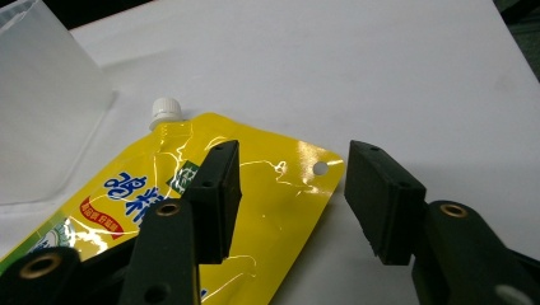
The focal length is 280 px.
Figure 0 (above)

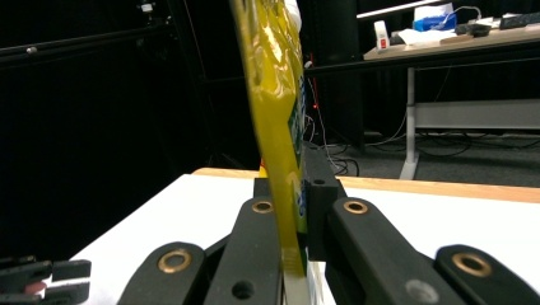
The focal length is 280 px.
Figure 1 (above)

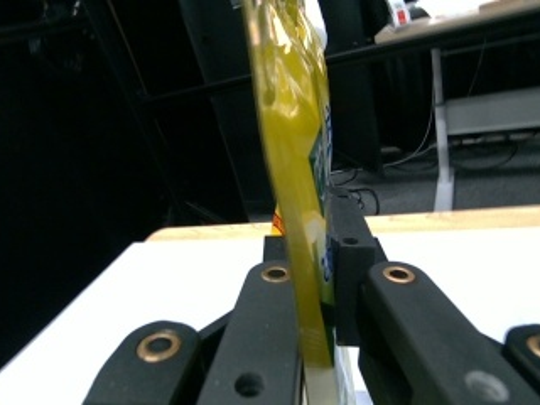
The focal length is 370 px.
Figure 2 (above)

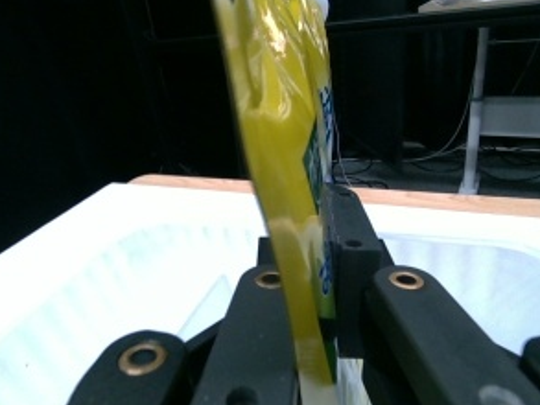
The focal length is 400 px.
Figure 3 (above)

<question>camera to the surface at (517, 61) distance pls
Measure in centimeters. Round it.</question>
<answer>It's about 149 cm away.</answer>
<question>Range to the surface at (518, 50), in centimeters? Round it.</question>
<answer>The surface at (518, 50) sits about 147 cm away.</answer>
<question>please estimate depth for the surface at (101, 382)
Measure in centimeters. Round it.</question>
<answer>Roughly 5 cm from the viewpoint.</answer>
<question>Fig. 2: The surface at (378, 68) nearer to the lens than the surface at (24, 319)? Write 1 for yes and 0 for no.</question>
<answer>0</answer>
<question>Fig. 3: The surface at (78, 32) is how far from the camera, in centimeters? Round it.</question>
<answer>About 114 cm.</answer>
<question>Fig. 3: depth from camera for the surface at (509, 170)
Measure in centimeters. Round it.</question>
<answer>Roughly 173 cm.</answer>
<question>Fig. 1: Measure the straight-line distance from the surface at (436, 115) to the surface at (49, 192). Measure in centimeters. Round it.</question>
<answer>That's roughly 182 cm.</answer>
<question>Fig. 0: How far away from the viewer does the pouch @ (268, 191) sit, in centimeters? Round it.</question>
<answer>13 cm from the camera.</answer>
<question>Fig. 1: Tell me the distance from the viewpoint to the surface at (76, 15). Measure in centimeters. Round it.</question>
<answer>100 cm.</answer>
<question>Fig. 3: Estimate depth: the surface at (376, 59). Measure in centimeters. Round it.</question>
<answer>Close to 153 cm.</answer>
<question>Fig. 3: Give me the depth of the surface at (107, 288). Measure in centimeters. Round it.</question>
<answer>Around 23 cm.</answer>
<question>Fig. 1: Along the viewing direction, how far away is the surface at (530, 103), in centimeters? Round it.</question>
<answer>Depth: 133 cm.</answer>
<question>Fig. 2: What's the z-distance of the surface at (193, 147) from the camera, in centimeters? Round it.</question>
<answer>Maybe 150 cm.</answer>
